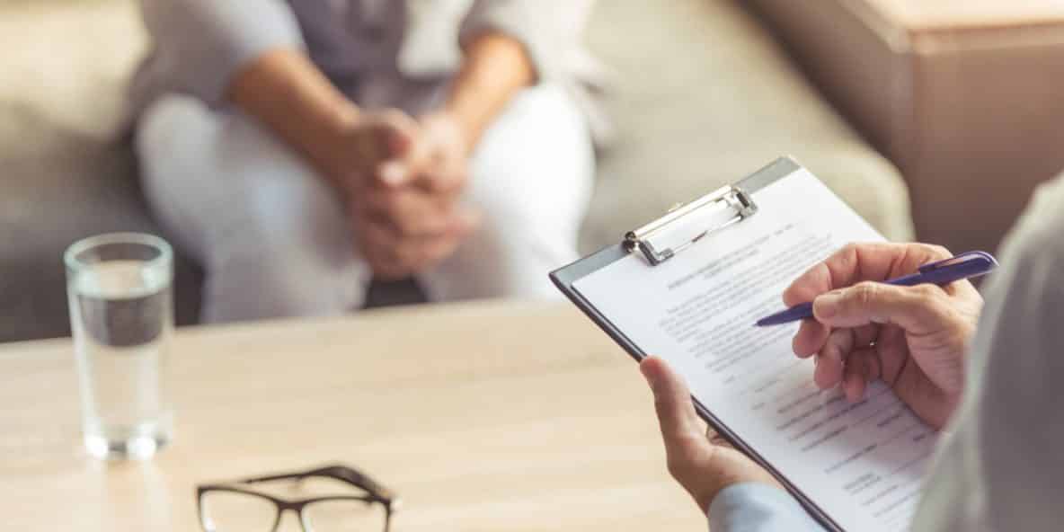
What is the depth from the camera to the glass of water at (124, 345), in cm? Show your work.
Opposite edges: (117, 232), (117, 456)
Actual size parallel to the image plane ≈ 17.4 cm
Size in the image = 456 - 232 = 224 px
Focal length ≈ 2530 px
Distance = focal length · actual size / size in the image = 2530 · 17.4 / 224 = 196.5 cm
